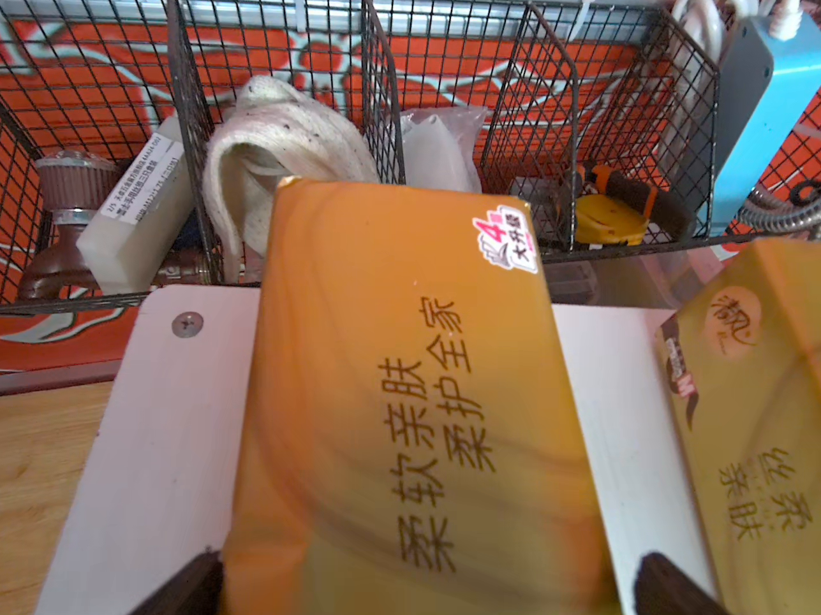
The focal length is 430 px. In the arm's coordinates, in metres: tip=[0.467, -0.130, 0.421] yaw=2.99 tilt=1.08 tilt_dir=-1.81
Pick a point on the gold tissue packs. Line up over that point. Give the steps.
Gold tissue packs: pixel (401, 422)
Spot straight below the gripper: (421, 572)
Error right in the picture ≈ -0.008 m
Error up in the picture ≈ 0.023 m
Picture right, in the arm's axes = (cos(yaw), sin(yaw)) = (cos(2.99), sin(2.99)) = (-0.989, 0.151)
Picture up, in the arm's axes = (-sin(yaw), cos(yaw)) = (-0.151, -0.989)
Move = error right · picture right + error up · picture up = -0.008 · (-0.989, 0.151) + 0.023 · (-0.151, -0.989) = (0.004, -0.024) m
Target = tip + move = (0.467, -0.130) + (0.004, -0.024) = (0.471, -0.154) m
Length of the move = √(0.004² + (-0.024)²) = 0.024 m
Lined up before moving (within 0.02 m)? 0.024 ≥ 0.02, so no
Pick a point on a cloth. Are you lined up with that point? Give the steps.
Cloth: pixel (266, 138)
Spot straight below the gripper: (421, 572)
Error right in the picture ≈ -0.066 m
Error up in the picture ≈ 0.160 m
Picture right, in the arm's axes = (cos(yaw), sin(yaw)) = (cos(2.99), sin(2.99)) = (-0.989, 0.151)
Picture up, in the arm's axes = (-sin(yaw), cos(yaw)) = (-0.151, -0.989)
Move = error right · picture right + error up · picture up = -0.066 · (-0.989, 0.151) + 0.160 · (-0.151, -0.989) = (0.041, -0.168) m
Target = tip + move = (0.467, -0.130) + (0.041, -0.168) = (0.508, -0.298) m
Length of the move = √(0.041² + (-0.168)²) = 0.173 m
Lined up (within 0.02 m)? 0.173 ≥ 0.02, so no
